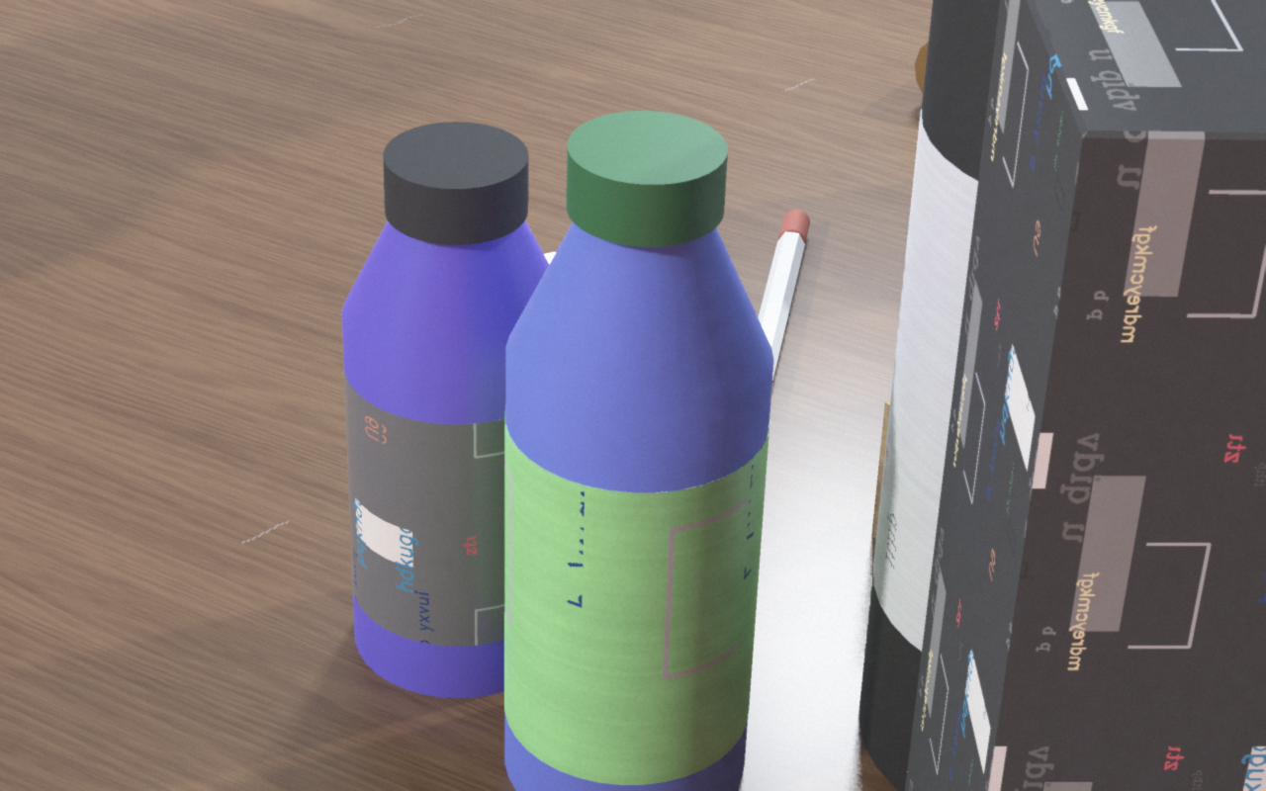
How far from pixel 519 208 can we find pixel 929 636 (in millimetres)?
121

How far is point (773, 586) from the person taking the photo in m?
0.593

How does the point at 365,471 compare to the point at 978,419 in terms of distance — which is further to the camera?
the point at 365,471

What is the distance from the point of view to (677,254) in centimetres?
45.8

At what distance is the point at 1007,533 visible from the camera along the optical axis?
0.401 metres

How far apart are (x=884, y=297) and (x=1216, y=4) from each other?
1.065 ft

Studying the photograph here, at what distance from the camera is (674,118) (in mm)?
469

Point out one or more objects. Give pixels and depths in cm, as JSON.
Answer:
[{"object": "bottle", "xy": [436, 406], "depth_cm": 51.2}]

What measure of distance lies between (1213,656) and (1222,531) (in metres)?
0.025

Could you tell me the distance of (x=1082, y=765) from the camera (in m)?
0.414

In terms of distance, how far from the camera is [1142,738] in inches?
16.18

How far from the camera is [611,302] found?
0.459m

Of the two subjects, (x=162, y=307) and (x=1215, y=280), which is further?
(x=162, y=307)

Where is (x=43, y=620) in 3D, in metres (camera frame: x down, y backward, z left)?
(0.052, -0.574, 0.138)

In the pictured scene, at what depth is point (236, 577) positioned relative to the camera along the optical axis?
590mm

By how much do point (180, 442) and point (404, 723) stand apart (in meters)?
0.127

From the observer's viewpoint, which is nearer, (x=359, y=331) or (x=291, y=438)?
(x=359, y=331)

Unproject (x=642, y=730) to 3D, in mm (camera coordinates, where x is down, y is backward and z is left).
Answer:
(68, -502, -2)
